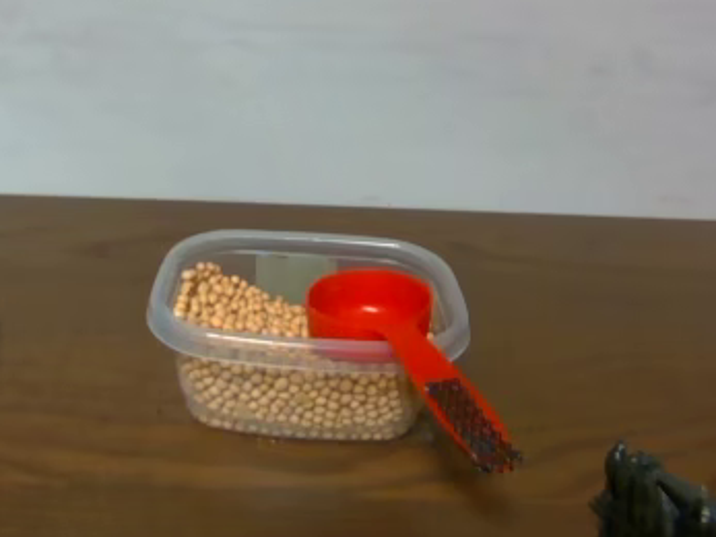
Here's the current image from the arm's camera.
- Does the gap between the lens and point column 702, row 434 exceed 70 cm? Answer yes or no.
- No.
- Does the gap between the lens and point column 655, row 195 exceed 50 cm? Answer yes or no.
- Yes.
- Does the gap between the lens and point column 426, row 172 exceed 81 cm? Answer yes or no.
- No.
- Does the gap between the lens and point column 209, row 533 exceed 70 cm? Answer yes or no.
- No.
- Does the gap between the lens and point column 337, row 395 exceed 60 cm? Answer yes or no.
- No.
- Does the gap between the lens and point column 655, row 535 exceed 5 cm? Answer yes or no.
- Yes.
